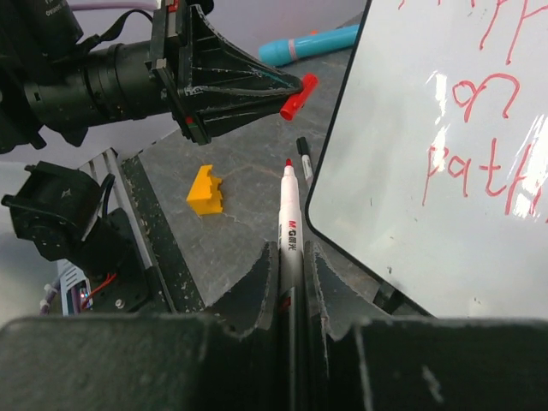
Question: Figure out whether pixel x=229, y=125 or pixel x=543, y=306 is nearer the camera.
Answer: pixel x=543, y=306

Question: Measure how far pixel x=229, y=125 and pixel x=127, y=248 are from each other. Report lengths in centimeters. No need to be exact. Digits only.
Answer: 28

Question: What distance is there between pixel x=64, y=52 and pixel x=543, y=306? Report lengths in centimeters. No need to be exact. Digits only.
Answer: 37

Question: Work out whether pixel x=78, y=184 or pixel x=64, y=52 is the more distant one.
Answer: pixel x=78, y=184

Question: Distance of pixel x=127, y=248 from the lens? Report lengths in centimeters. No need to be exact. Digits only.
Answer: 49

